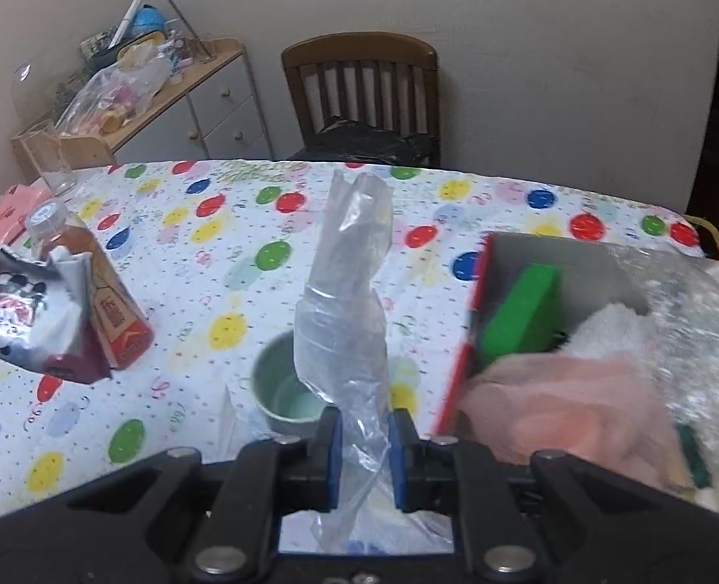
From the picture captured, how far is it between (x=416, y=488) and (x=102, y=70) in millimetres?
1165

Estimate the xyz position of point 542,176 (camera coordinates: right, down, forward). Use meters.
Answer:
(0.514, -0.328, 1.290)

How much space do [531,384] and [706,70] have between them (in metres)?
1.18

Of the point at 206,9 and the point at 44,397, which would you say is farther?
the point at 206,9

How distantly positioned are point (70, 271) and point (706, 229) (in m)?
1.48

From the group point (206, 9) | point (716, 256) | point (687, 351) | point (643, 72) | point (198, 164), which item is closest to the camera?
point (687, 351)

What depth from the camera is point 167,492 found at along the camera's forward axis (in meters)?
0.07

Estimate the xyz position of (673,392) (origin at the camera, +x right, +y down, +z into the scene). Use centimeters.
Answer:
(21.0, 6.6, 27.5)

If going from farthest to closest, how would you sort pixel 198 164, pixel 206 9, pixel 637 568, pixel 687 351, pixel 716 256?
pixel 206 9, pixel 716 256, pixel 198 164, pixel 687 351, pixel 637 568

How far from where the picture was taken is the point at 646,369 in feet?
0.97

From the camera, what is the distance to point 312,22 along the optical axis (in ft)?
3.82

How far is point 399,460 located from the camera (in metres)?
0.10

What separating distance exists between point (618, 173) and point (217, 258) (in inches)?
44.35

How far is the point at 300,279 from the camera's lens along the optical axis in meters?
0.53

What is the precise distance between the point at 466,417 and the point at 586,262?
0.550 feet

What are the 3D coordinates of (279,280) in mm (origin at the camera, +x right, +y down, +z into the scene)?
(-88, -13, 533)

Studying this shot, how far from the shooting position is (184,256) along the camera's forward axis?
0.59 m

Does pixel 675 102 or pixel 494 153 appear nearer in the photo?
pixel 675 102

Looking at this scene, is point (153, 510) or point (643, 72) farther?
point (643, 72)

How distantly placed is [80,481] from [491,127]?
1226 mm

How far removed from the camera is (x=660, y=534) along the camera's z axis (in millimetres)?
54

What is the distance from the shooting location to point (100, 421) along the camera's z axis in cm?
42.4

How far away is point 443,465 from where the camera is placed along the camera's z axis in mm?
96
